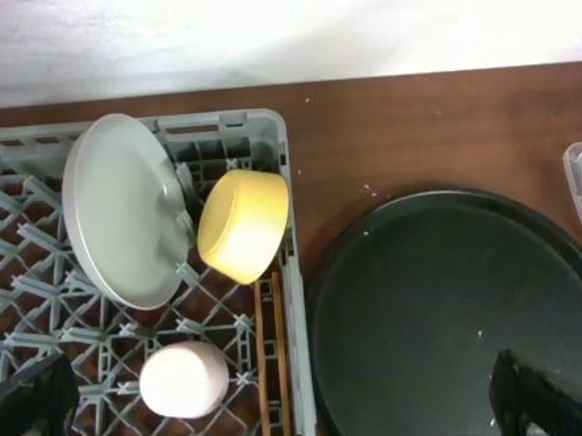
Query: Could you estimate how far the surface at 419,221 is from the camera?
Result: 52.1 cm
Query: Tell me the distance from the viewpoint to the white plate. If it isn't there, say "null".
Result: 40.4 cm
Query: Tell me how far into the scene the yellow bowl sits, measured from the camera. If it isn't there, say "null".
Result: 39.0 cm
Query: At which pixel can you see the pink cup, and how far away, in centimetres? If it isn't there, say "null".
Result: 184,380, 35.6 cm
Query: depth from camera for the surface at 225,416
Result: 44.1 cm
